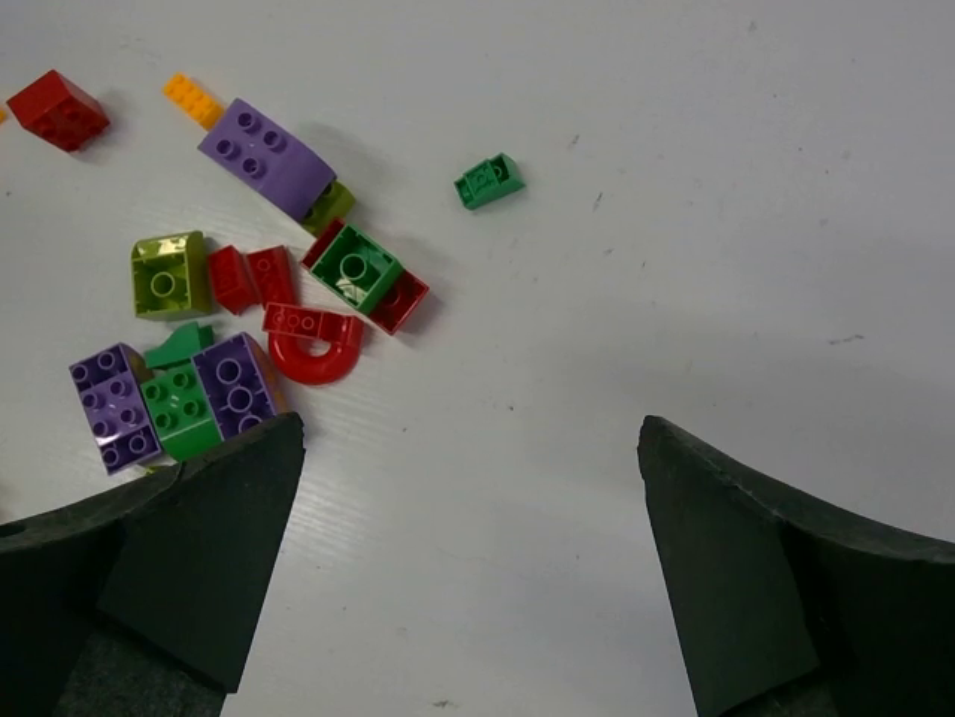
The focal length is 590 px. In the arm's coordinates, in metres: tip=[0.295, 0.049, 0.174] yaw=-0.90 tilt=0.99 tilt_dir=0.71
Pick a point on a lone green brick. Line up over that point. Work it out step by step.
Lone green brick: at (491, 179)
Spot straight below the gripper: (503, 426)
Error right in the image: about -0.004 m
Error up in the image: about 0.130 m
Image right, in the arm's axes = (cos(yaw), sin(yaw)) = (cos(-0.90), sin(-0.90)) = (0.622, -0.783)
Image up, in the arm's axes = (-sin(yaw), cos(yaw)) = (0.783, 0.622)
Move = error right * image right + error up * image up = -0.004 * (0.622, -0.783) + 0.130 * (0.783, 0.622) = (0.099, 0.084) m
Goal = tip + move = (0.295, 0.049) + (0.099, 0.084) = (0.394, 0.133) m
Distance to move = sqrt(0.099^2 + 0.084^2) = 0.130 m
Lined up to begin with (within 0.02 m)? 0.130 >= 0.02, so no
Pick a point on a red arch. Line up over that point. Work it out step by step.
Red arch: at (315, 344)
Spot straight below the gripper: (503, 426)
Error right in the image: about -0.101 m
Error up in the image: about 0.045 m
Image right, in the arm's axes = (cos(yaw), sin(yaw)) = (cos(-0.90), sin(-0.90)) = (0.622, -0.783)
Image up, in the arm's axes = (-sin(yaw), cos(yaw)) = (0.783, 0.622)
Move = error right * image right + error up * image up = -0.101 * (0.622, -0.783) + 0.045 * (0.783, 0.622) = (-0.028, 0.107) m
Goal = tip + move = (0.295, 0.049) + (-0.028, 0.107) = (0.267, 0.156) m
Distance to move = sqrt((-0.028)^2 + 0.107^2) = 0.111 m
Lined up to begin with (within 0.02 m)? 0.111 >= 0.02, so no
